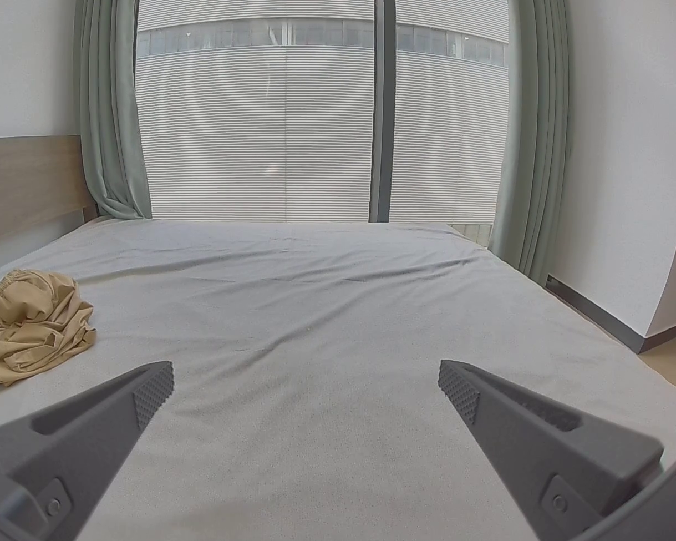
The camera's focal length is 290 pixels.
how far is point <85, 179> from point <74, 162> in real life
A rough figure will do. -> 0.11 meters
what is distance between point <100, 220> and point <375, 318>
A rough figure will do. -> 1.45 meters
Is point <258, 14> nearer to the point the photo was taken from than point <375, 318>? -> no
So how far is point <452, 82> from point <258, 14>? A rough figure will do. -> 1.12 meters
Is the separation between point <85, 179> and the camera under 0.8 meters? -> no
